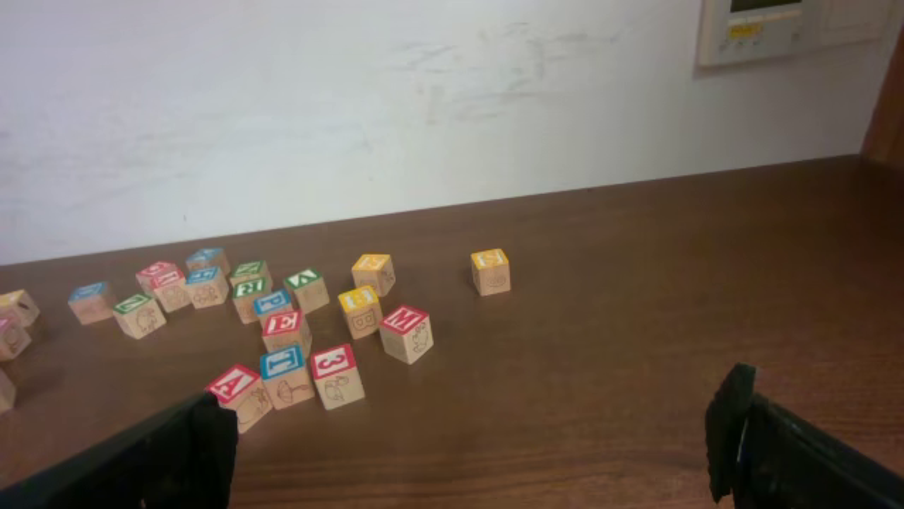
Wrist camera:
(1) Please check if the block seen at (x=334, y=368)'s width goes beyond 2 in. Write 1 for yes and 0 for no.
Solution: 0
